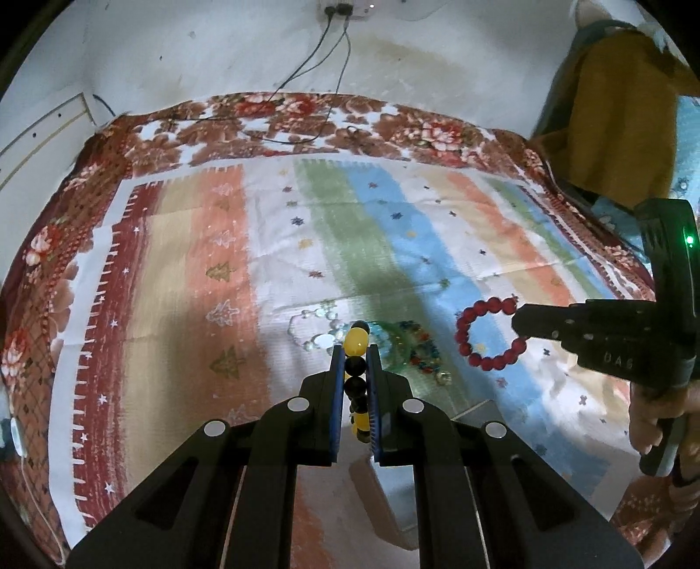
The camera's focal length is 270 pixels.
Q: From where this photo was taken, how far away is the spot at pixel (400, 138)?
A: about 80.4 cm
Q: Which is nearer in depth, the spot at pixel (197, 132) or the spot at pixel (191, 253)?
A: the spot at pixel (191, 253)
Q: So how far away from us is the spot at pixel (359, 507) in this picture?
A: about 19.2 cm
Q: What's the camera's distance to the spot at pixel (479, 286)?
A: about 42.8 cm
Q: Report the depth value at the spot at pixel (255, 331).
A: about 29.7 cm
